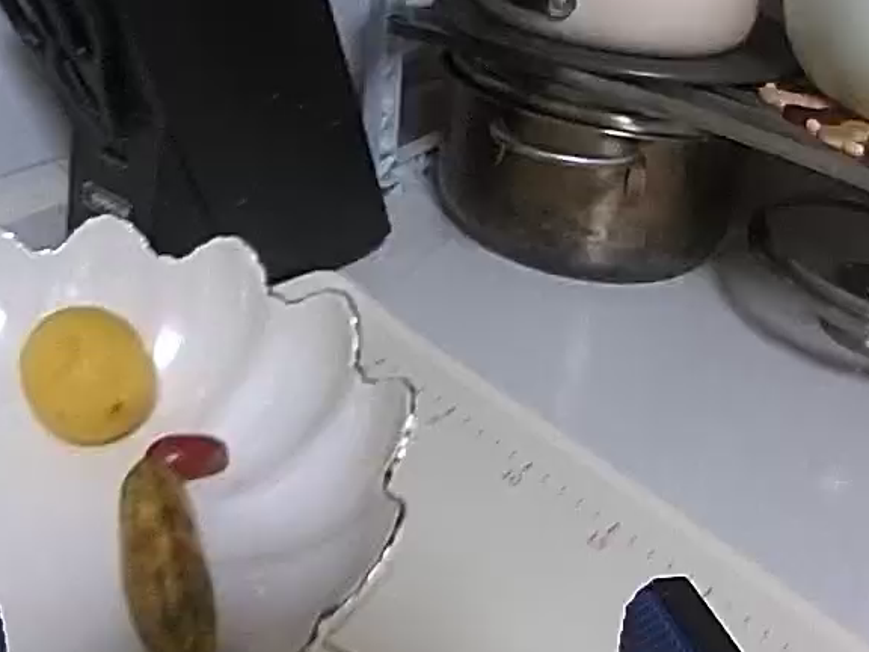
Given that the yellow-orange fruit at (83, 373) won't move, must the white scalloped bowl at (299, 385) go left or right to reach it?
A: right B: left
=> B
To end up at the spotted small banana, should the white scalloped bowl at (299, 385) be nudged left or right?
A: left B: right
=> A
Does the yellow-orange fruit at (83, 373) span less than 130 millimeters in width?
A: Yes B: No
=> A
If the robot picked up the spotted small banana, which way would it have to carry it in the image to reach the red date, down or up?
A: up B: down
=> A
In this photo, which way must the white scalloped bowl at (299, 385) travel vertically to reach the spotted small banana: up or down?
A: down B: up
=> A
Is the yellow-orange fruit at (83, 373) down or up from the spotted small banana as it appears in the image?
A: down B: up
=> B
